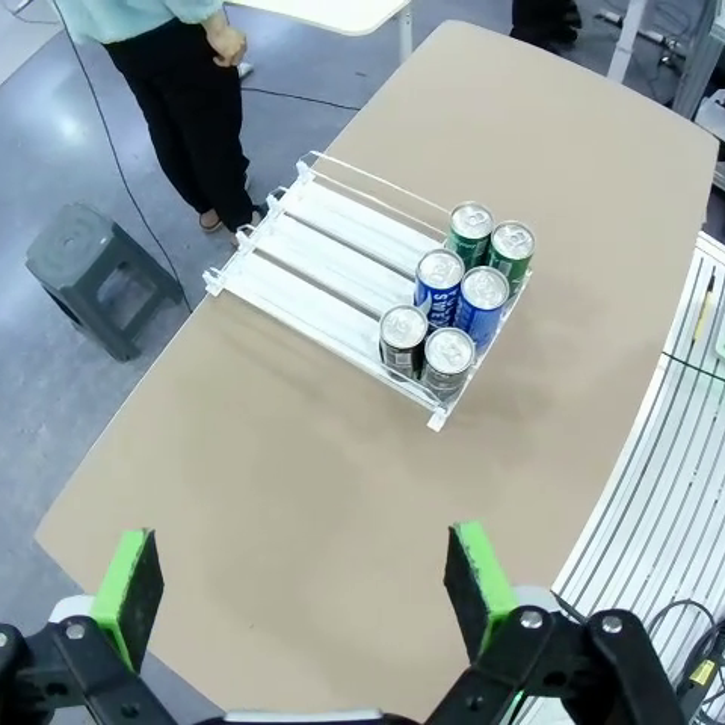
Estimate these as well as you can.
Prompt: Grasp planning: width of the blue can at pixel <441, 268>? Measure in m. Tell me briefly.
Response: I'd estimate 0.048m.

